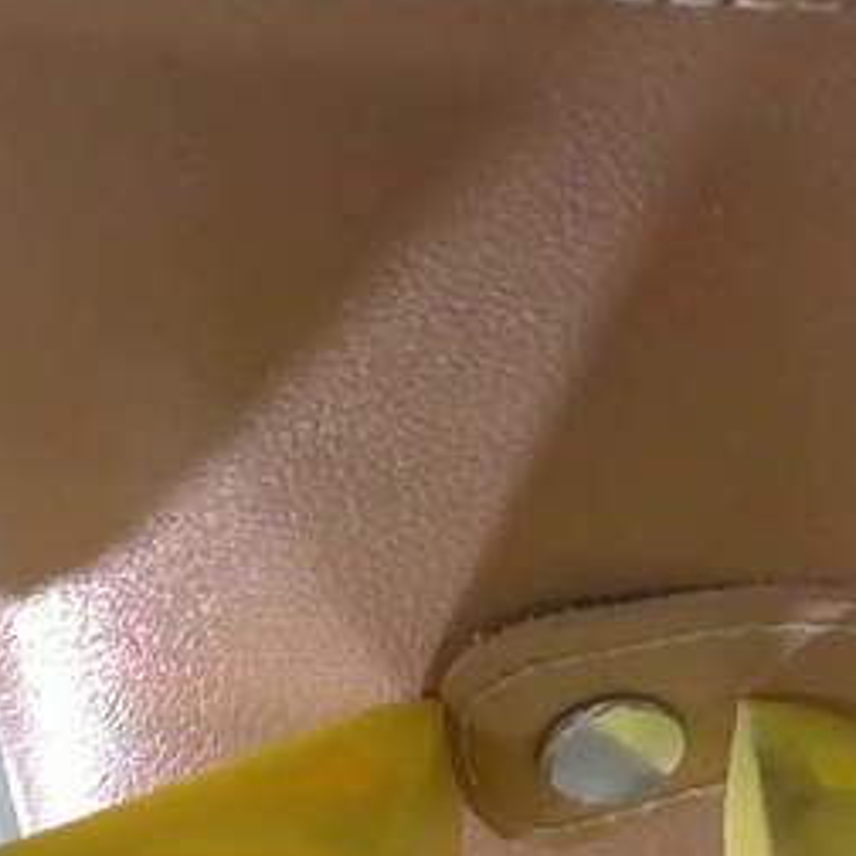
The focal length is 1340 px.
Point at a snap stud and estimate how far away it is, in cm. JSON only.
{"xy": [613, 755], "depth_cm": 8.8}
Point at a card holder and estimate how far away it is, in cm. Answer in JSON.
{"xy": [490, 263], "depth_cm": 7.2}
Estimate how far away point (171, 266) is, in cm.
7.3
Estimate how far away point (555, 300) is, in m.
0.073
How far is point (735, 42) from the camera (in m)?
0.065
